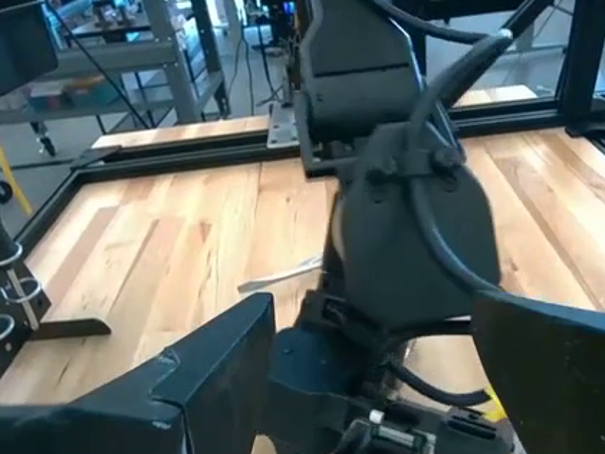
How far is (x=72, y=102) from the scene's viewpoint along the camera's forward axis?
2.49m

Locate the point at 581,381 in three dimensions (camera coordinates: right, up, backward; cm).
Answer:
(4.1, -2.3, -6.4)

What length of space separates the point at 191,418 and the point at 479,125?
0.68 m

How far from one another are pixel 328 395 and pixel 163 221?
1.468 feet

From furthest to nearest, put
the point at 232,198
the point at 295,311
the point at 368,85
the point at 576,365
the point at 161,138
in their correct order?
the point at 161,138
the point at 232,198
the point at 295,311
the point at 368,85
the point at 576,365

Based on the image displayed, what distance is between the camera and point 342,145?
23.7 centimetres

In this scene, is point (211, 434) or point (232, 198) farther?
point (232, 198)

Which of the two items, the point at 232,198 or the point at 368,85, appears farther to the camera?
the point at 232,198

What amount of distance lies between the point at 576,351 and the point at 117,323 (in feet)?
1.48

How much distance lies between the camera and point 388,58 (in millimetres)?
236

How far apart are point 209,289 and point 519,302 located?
1.356 ft

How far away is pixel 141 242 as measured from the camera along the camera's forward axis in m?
0.57

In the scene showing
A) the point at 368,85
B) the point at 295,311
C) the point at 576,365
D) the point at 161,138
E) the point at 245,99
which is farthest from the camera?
the point at 245,99

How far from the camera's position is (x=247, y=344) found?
84 mm

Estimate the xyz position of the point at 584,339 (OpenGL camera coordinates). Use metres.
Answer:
(0.043, -0.017, -0.067)

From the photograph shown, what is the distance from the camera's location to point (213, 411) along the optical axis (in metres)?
0.07

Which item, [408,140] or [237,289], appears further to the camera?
[237,289]

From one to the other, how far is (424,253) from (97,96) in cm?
263.3

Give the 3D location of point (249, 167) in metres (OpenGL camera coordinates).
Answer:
(-0.076, 0.087, -0.688)

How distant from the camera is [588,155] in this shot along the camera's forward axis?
57.4 centimetres

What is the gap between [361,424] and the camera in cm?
20.4

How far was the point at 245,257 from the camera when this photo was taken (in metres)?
0.51

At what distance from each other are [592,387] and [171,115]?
9.246 ft
